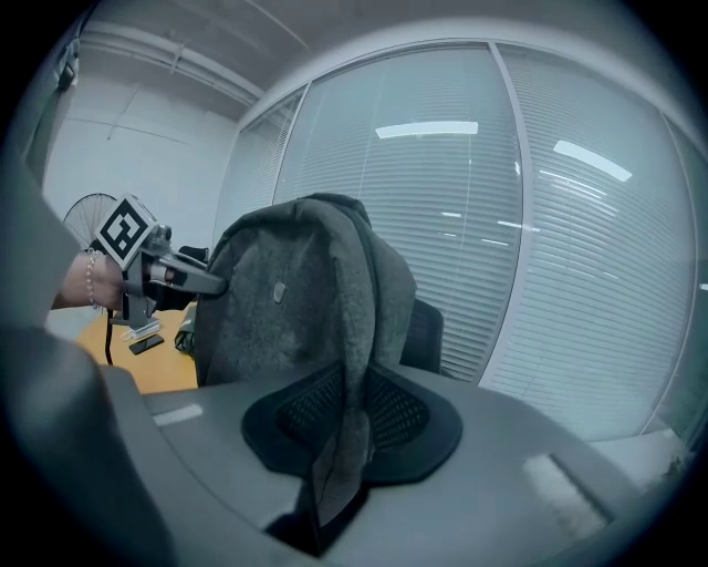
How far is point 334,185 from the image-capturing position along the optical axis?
0.63 m

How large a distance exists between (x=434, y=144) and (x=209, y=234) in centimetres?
198.8

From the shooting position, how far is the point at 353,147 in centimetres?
58.0

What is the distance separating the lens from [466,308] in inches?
16.52

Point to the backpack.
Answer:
(287,299)

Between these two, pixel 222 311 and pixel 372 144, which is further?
pixel 372 144

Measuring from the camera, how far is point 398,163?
49.6 cm

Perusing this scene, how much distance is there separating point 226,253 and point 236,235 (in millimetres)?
28

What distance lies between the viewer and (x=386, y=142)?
1.672 feet

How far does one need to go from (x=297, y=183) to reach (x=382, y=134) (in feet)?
1.50

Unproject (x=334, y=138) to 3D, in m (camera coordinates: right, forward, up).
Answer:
(-0.089, 0.623, 0.644)

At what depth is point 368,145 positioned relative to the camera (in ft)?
1.79

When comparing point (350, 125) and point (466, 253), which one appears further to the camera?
point (350, 125)

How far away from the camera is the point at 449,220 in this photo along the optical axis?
0.43 meters

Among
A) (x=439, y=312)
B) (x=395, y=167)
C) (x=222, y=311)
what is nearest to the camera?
(x=222, y=311)

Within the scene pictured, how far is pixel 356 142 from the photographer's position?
1.872ft

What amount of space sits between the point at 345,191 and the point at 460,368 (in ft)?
2.41

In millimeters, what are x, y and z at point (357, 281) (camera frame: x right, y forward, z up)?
(2, 108, -1)
